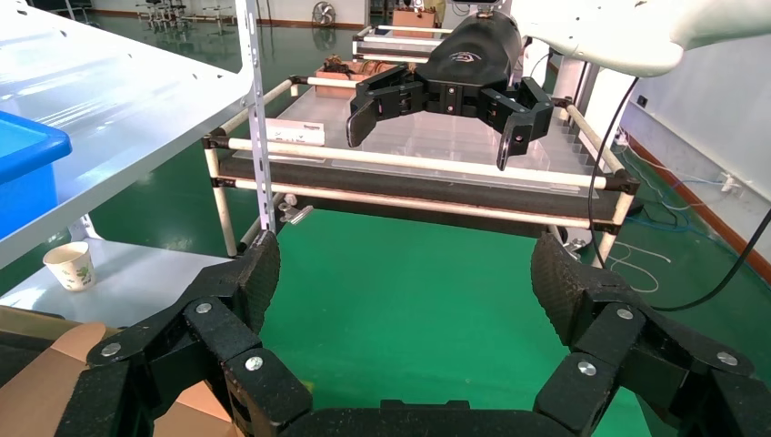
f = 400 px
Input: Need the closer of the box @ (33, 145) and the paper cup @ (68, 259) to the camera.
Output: The box.
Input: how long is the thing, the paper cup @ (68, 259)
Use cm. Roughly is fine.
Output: 9 centimeters.
